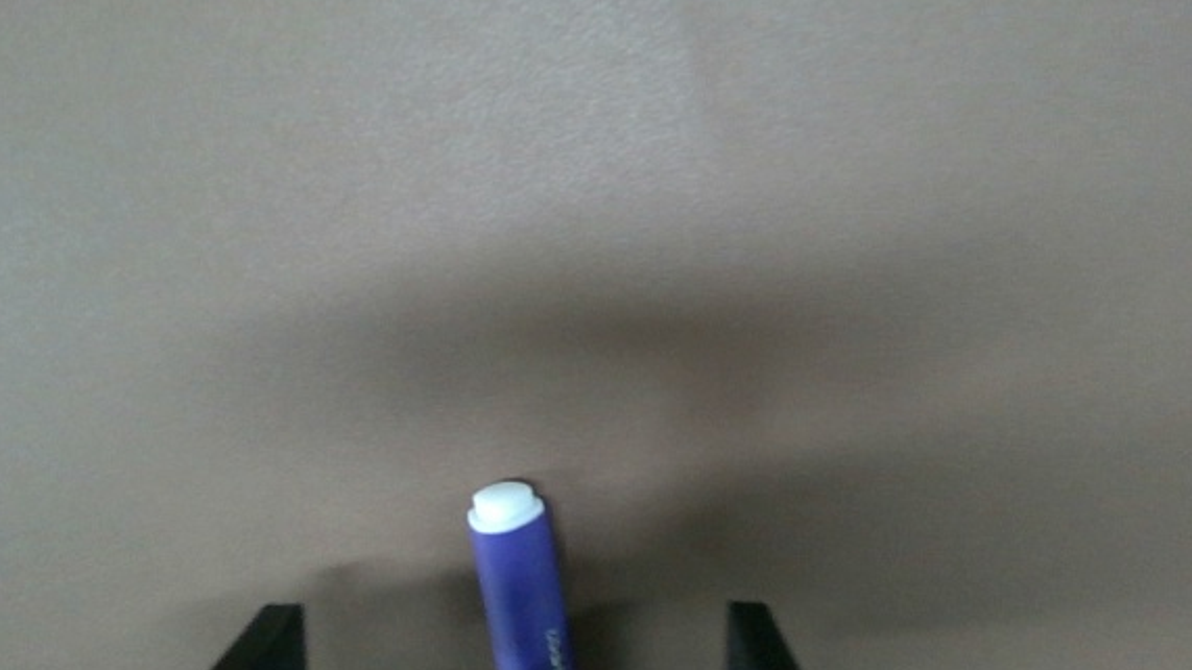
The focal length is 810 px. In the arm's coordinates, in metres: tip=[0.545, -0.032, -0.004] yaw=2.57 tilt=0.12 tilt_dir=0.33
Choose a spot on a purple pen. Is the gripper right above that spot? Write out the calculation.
Purple pen: pixel (527, 639)
Where the gripper would land: (515, 630)
Error right in the image ~ 0.003 m
Error up in the image ~ 0.002 m
Image right, in the arm's axes = (cos(yaw), sin(yaw)) = (cos(2.57), sin(2.57)) = (-0.841, 0.541)
Image up, in the arm's axes = (-sin(yaw), cos(yaw)) = (-0.541, -0.841)
Move = error right * image right + error up * image up = 0.003 * (-0.841, 0.541) + 0.002 * (-0.541, -0.841) = (-0.004, 0.000) m
Goal = tip + move = (0.545, -0.032) + (-0.004, 0.000) = (0.541, -0.032) m
Length of the move = sqrt((-0.004)**2 + 0.000**2) = 0.004 m
Lined up (within 0.02 m)? 0.004 < 0.02, so yes
